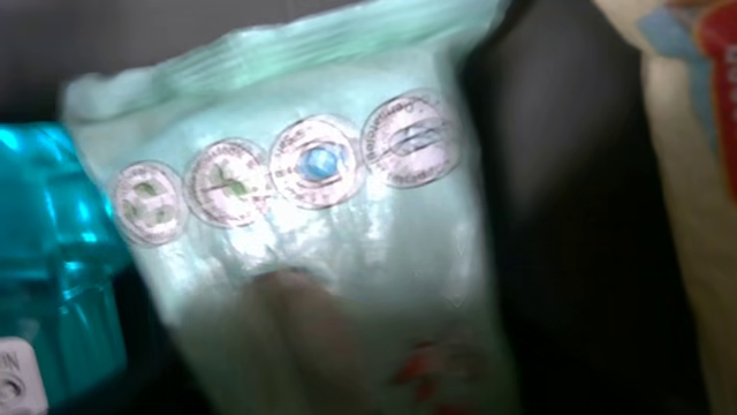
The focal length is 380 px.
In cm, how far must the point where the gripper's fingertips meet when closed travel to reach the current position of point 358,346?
2.6

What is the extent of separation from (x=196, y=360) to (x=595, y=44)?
100mm

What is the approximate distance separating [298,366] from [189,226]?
3.3 centimetres

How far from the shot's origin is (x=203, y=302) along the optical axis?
7.0cm

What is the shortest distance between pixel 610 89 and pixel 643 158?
0.017 meters

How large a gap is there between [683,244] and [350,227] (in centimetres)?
6.0

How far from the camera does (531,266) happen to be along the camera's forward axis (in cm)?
8.7

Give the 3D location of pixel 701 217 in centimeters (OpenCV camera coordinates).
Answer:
(5.4, 0.1, 6.1)

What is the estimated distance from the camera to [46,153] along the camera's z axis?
0.075 m

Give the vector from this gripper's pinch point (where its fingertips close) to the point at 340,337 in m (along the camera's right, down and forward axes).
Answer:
(-0.005, -0.010, -0.025)

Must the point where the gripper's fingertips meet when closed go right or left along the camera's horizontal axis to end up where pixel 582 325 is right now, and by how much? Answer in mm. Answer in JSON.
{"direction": "right", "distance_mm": 52}

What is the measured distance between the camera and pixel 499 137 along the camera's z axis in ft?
0.268

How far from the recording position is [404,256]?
6.9 centimetres

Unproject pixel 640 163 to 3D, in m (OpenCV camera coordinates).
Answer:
(0.058, -0.010, 0.079)

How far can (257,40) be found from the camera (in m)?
0.072

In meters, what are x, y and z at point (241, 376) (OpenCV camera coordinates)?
(-0.025, 0.032, 0.072)

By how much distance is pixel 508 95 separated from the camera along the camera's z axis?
0.259 feet

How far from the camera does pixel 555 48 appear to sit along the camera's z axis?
7.6cm

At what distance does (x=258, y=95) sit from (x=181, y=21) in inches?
1.26

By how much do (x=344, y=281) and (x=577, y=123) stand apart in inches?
2.32

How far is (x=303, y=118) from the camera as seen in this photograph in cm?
6.6
